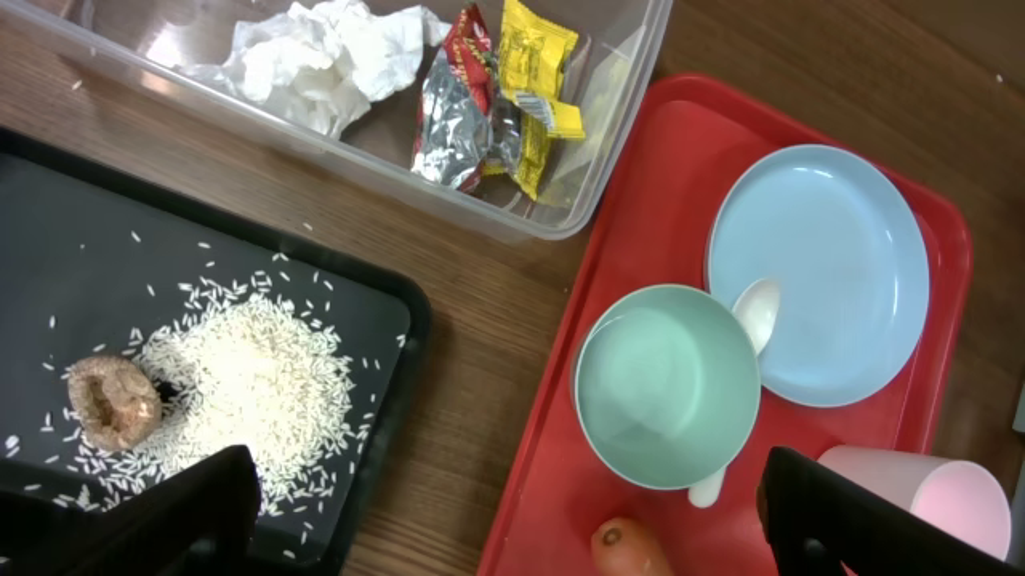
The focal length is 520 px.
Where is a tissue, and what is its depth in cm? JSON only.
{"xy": [325, 58], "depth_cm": 26.4}
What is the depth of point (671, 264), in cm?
36.2
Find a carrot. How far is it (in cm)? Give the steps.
Location: (631, 541)
Edges: (591, 547), (660, 547)
Span in pixels = 660 − 591 = 69 px
True span ≈ 4.1 cm
Depth = focal length × true span / span in pixels = 520 × 4.1 / 69 = 30.9 cm
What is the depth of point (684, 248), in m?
0.36
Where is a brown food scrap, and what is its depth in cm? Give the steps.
Location: (116, 399)
Edges: (93, 358), (136, 443)
Span in pixels = √((136 − 93)² + (443 − 358)²) = 95 px
True span ≈ 4.8 cm
Depth = focal length × true span / span in pixels = 520 × 4.8 / 95 = 26.3 cm
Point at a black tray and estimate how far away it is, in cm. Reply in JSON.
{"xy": [80, 271], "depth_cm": 28.2}
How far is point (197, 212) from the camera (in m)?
0.29
